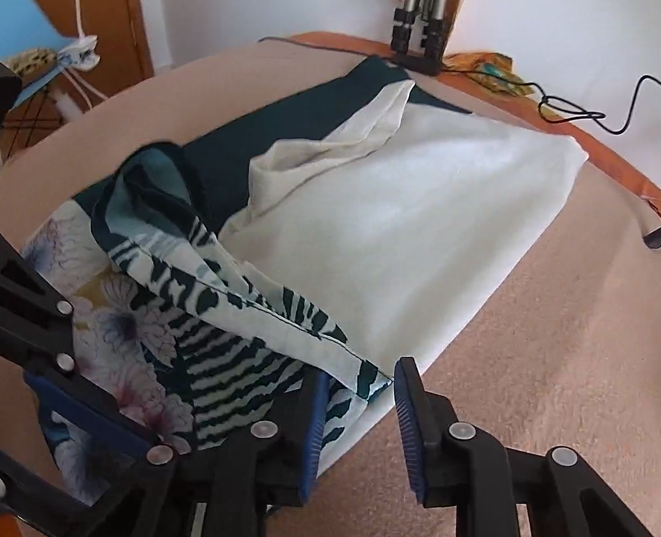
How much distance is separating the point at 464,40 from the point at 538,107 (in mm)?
137

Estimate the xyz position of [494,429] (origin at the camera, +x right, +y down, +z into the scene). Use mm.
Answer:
(70, 70, 125)

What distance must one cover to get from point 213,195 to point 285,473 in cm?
18.3

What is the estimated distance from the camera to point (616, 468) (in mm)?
101

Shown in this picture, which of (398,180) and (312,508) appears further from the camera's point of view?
(398,180)

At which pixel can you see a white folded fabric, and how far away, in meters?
(410, 199), 0.204 meters

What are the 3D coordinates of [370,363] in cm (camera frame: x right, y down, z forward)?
(1.7, 4.1, 14.4)

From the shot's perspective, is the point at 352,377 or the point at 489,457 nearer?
the point at 489,457

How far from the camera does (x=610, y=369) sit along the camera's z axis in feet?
0.44

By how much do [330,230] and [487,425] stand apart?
12.1cm

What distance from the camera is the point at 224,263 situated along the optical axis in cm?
13.9

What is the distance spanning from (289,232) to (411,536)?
0.15m

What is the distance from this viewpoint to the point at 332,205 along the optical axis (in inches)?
7.19

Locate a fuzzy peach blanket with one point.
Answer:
(577, 362)

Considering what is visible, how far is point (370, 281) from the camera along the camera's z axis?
169 millimetres

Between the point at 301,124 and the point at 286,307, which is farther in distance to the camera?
the point at 301,124

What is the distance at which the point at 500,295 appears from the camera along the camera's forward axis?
16.7 cm

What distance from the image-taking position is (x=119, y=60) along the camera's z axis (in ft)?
3.50

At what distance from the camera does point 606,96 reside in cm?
25.8
